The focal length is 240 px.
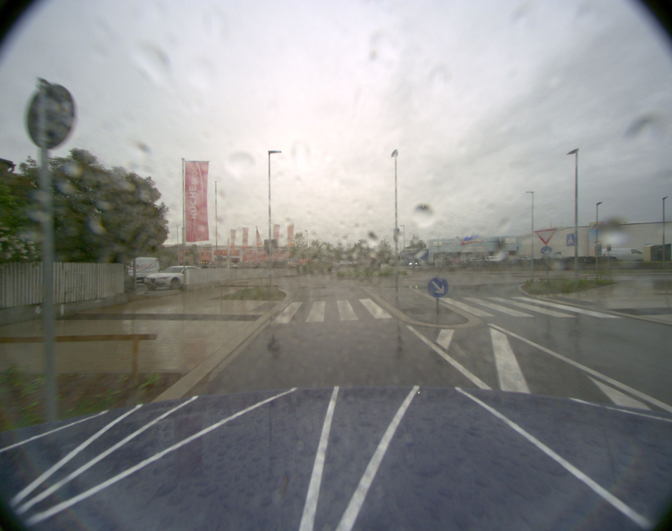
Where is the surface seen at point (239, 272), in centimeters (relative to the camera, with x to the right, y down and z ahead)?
(-2042, 83, 4911)

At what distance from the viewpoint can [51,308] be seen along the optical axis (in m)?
7.07

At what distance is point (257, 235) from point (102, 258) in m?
40.2

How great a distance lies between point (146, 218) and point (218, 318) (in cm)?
478

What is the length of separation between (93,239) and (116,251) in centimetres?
90

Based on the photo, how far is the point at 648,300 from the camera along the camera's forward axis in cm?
831

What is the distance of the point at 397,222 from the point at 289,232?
33.9 metres

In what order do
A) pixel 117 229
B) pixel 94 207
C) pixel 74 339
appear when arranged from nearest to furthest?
pixel 74 339, pixel 117 229, pixel 94 207

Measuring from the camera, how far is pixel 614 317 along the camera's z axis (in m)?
6.42

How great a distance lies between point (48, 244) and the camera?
813cm

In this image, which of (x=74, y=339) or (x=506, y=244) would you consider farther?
(x=506, y=244)

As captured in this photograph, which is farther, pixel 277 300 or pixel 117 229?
pixel 277 300

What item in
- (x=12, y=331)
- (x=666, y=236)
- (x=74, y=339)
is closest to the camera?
(x=74, y=339)

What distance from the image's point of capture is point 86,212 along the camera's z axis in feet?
28.4

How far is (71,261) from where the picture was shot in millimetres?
8889

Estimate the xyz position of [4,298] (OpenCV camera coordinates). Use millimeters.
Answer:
(-8501, 780, 6019)

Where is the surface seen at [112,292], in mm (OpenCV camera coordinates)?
(-8589, 927, 9032)

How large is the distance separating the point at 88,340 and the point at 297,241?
2502 inches

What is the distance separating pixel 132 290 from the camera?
44.1 feet

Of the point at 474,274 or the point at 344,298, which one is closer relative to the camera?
the point at 344,298

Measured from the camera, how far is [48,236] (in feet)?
26.8

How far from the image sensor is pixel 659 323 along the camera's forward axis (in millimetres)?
5689

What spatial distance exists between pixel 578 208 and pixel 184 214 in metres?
23.9
